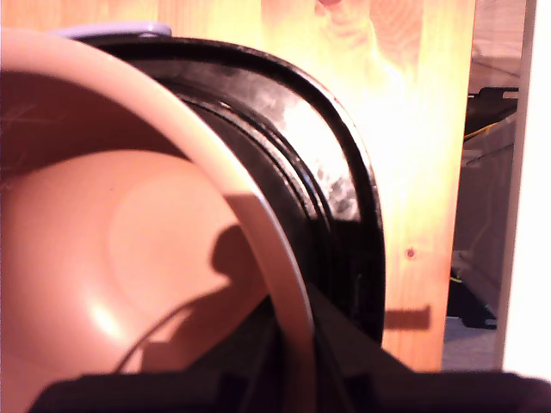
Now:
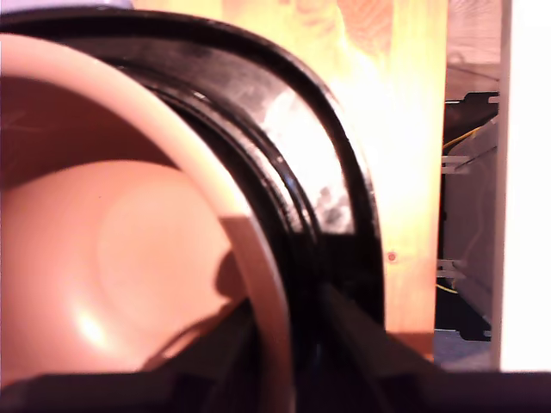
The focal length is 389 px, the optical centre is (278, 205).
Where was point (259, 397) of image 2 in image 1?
on the gripper
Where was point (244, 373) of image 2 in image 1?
on the gripper
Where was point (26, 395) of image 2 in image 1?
on the gripper
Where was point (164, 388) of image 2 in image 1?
on the gripper
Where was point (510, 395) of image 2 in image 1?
on the gripper
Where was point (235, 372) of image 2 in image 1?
on the gripper
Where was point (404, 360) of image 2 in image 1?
on the gripper
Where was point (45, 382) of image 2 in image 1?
on the gripper
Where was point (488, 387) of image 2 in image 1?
on the gripper
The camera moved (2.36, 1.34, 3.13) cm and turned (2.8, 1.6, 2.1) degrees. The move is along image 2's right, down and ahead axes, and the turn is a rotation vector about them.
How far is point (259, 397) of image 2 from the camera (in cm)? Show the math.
Same point in image 1: it moves with the camera, so can't triangulate
Estimated depth ~ 10.3 cm
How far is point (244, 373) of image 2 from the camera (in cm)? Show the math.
Same point in image 1: it moves with the camera, so can't triangulate
Estimated depth ~ 9.7 cm
